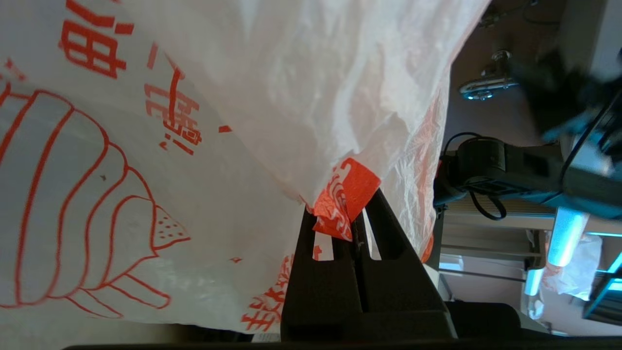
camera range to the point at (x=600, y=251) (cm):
138
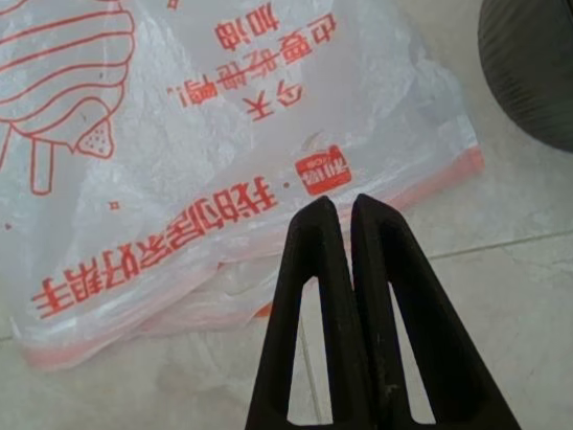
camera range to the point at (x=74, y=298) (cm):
53
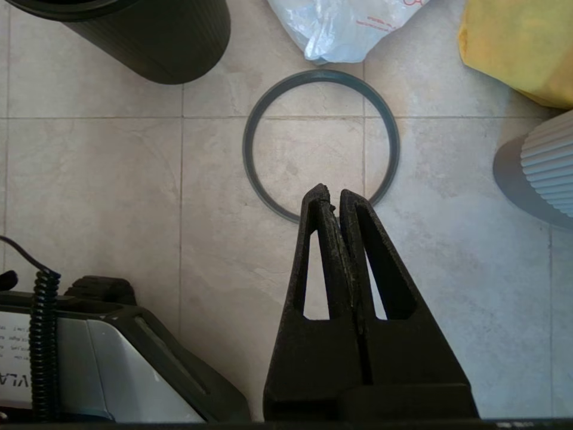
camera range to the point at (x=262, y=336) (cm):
64
